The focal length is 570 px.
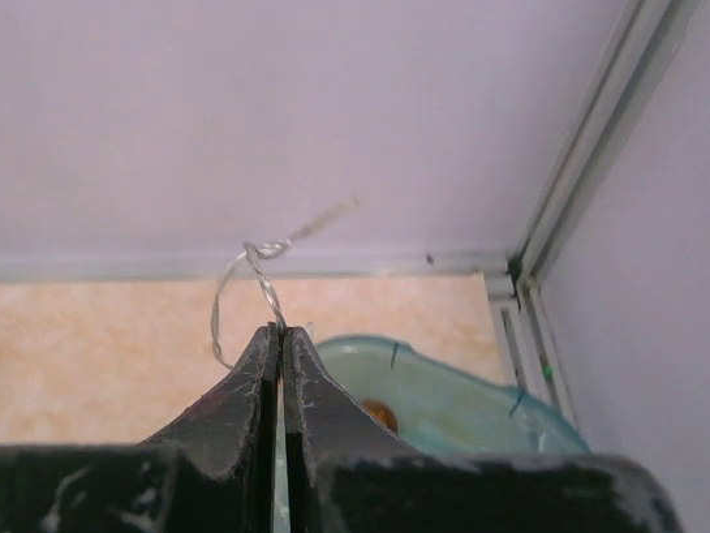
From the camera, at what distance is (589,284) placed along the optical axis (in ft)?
1.749

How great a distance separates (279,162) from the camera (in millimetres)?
515

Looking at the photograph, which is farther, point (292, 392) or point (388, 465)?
point (292, 392)

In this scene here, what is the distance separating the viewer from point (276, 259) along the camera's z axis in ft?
2.008

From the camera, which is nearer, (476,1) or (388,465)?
(388,465)

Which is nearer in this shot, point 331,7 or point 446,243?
point 331,7

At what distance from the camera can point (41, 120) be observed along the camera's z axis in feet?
1.497

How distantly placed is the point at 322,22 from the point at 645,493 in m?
0.421

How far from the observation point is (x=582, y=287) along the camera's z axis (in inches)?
21.58

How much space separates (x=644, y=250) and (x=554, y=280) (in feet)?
0.530

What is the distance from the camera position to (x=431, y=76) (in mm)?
454

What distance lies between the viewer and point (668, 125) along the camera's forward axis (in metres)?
0.414

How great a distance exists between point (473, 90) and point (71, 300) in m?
0.447

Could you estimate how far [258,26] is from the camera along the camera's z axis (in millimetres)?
406

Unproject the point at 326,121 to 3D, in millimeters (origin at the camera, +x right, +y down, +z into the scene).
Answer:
(-26, -124, 482)

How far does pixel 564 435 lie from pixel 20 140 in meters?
0.511

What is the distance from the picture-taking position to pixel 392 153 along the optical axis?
51.6 cm

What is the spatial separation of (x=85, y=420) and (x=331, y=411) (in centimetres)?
49.0

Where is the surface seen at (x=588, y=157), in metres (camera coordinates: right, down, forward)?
(0.199, -0.094, 0.504)

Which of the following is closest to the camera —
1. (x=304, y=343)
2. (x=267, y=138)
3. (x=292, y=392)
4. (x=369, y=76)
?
(x=292, y=392)

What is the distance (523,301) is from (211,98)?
15.27 inches

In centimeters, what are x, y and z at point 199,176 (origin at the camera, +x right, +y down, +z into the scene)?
(-14.7, -8.5, 52.2)

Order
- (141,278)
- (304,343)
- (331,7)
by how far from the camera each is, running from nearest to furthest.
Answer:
(304,343)
(331,7)
(141,278)
